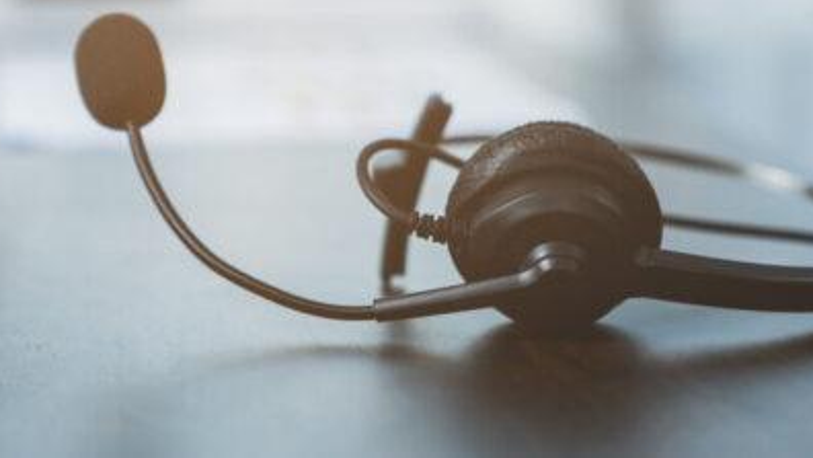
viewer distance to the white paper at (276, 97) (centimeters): 103
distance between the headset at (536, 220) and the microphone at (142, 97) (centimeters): 12
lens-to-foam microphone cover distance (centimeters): 69
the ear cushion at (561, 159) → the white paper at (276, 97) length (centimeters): 40
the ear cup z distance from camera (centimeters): 63
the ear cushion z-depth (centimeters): 64
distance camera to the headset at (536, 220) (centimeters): 63
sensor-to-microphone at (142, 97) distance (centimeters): 69
